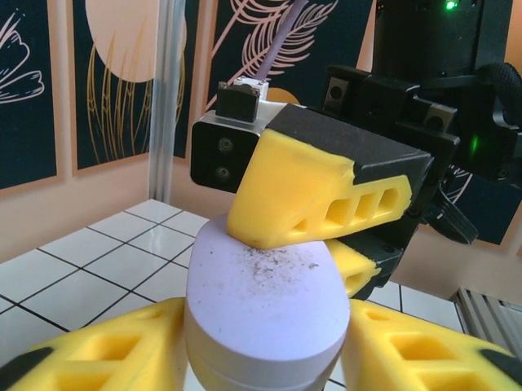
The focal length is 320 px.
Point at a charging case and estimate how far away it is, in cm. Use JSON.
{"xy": [267, 311], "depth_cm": 7.0}
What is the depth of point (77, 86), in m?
0.548
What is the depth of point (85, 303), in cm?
44.5
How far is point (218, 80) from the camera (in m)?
0.719
